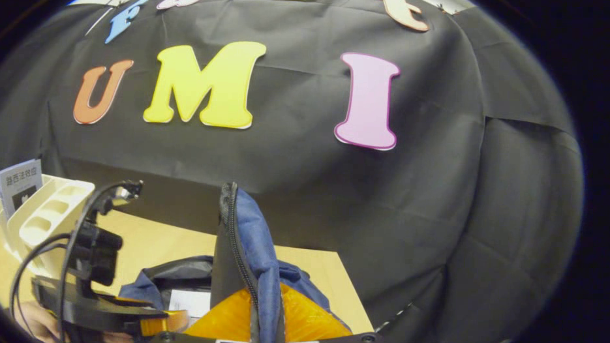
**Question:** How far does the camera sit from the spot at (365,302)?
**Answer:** That's 593 mm.

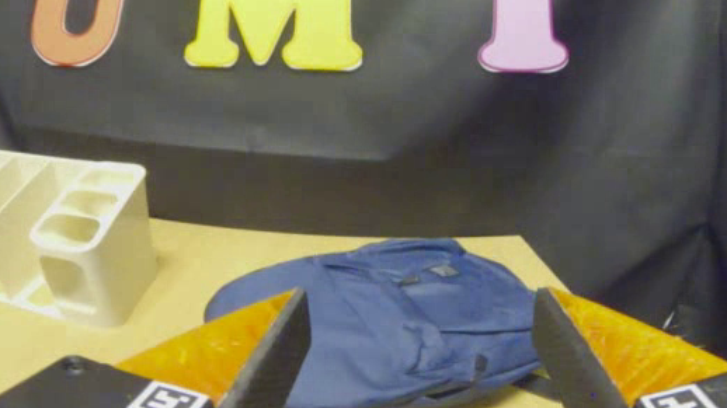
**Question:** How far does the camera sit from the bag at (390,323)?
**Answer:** That's 422 mm.

